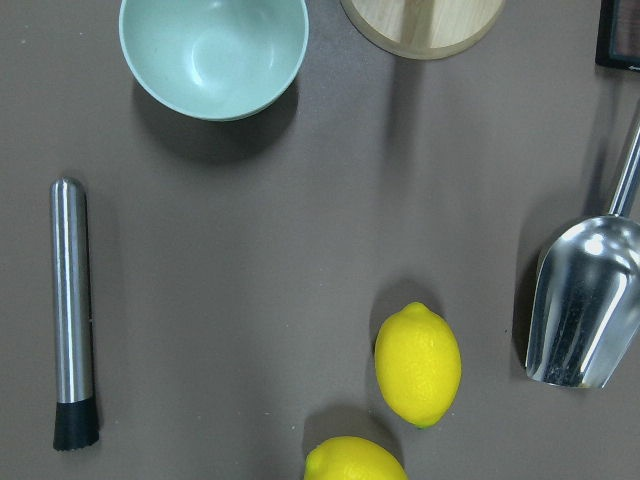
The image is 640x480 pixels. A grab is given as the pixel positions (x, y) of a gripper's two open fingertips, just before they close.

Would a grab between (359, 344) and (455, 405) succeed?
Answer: Yes

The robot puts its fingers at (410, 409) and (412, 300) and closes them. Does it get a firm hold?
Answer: No

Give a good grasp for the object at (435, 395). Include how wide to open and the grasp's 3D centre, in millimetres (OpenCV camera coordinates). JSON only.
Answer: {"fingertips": [[375, 404], [452, 317]], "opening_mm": 90, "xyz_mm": [72, 94, 356]}

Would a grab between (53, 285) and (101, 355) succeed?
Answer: No

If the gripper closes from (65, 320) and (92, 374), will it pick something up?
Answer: No

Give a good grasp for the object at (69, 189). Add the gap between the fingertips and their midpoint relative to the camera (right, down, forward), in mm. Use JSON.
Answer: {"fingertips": [[46, 311], [105, 307]], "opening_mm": 46, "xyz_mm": [-196, 57, 369]}

